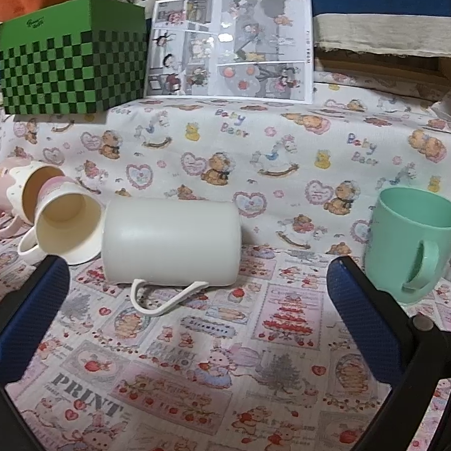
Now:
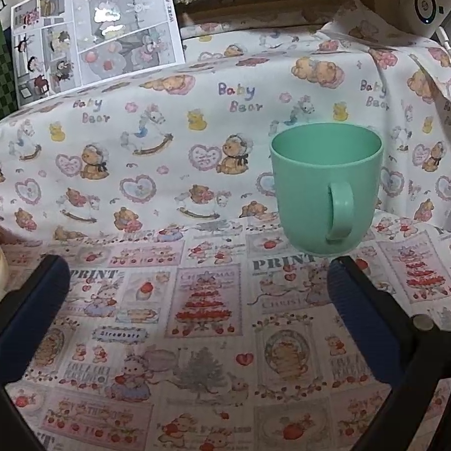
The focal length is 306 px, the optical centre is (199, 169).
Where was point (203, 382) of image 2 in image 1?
[281, 382]
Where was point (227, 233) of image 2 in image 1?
[314, 264]
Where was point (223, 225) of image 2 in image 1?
[311, 256]
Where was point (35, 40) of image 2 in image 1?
[175, 39]
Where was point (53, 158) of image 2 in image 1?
[180, 153]
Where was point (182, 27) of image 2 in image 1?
[315, 70]
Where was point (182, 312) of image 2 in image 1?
[270, 320]
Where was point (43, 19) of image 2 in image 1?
[187, 22]
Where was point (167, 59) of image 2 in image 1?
[297, 96]
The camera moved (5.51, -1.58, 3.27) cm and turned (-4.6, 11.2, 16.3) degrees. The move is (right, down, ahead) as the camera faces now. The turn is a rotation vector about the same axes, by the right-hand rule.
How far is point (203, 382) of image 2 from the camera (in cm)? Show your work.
In image 1: (281, 382)
Lens distortion: too large to triangulate
Estimated depth: about 15.1 cm
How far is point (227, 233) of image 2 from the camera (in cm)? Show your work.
In image 1: (314, 264)
Lens distortion: too large to triangulate
Estimated depth: about 28.7 cm
